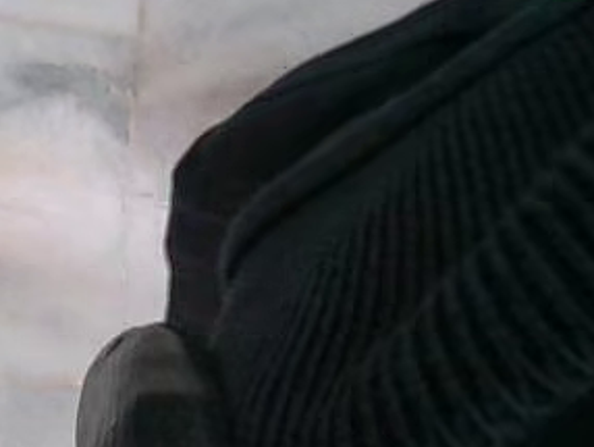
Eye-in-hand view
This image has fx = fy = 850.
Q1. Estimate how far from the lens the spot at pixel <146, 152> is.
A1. 84.6 cm

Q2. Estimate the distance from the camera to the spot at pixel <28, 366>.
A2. 75.3 cm

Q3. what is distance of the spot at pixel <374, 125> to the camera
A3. 9.3 cm

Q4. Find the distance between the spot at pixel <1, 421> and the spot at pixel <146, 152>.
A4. 30.1 cm

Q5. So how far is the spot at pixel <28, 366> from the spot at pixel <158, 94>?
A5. 31.0 cm

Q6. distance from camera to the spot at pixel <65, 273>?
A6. 78.9 cm

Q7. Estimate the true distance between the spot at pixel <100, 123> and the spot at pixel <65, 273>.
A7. 16.3 cm

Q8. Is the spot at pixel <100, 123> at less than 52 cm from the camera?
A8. No

